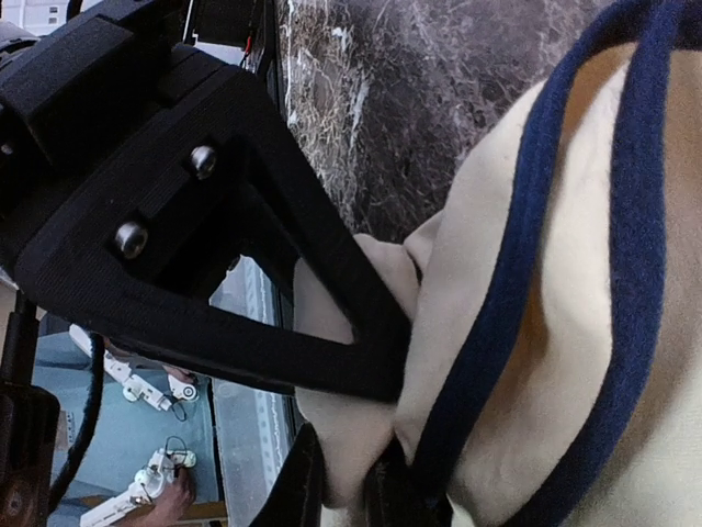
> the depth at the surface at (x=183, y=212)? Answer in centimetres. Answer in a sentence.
The surface at (x=183, y=212) appears at a camera distance of 6.7 centimetres.
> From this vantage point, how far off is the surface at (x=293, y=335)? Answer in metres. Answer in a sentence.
The depth of the surface at (x=293, y=335) is 0.067 metres.
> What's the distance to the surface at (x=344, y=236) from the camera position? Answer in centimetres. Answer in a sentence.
Relative to the camera, the surface at (x=344, y=236) sits at a depth of 7.7 centimetres.
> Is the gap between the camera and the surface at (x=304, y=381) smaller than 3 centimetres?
No.
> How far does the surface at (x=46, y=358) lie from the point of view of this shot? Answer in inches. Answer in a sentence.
The range from the camera to the surface at (x=46, y=358) is 32.8 inches.
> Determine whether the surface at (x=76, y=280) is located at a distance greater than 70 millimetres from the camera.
No.
